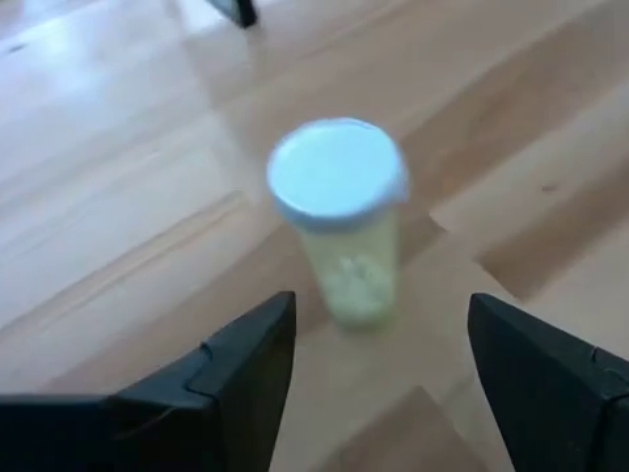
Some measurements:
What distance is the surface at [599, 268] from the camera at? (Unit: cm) Roughly 13.4 centimeters.
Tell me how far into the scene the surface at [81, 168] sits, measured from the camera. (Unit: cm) Its depth is about 21.3 centimeters.
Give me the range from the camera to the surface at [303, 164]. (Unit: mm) Looks like 86 millimeters.
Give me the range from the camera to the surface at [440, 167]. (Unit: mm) It's 171 millimeters away.
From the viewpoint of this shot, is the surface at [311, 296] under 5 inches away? no
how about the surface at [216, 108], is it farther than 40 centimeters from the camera no
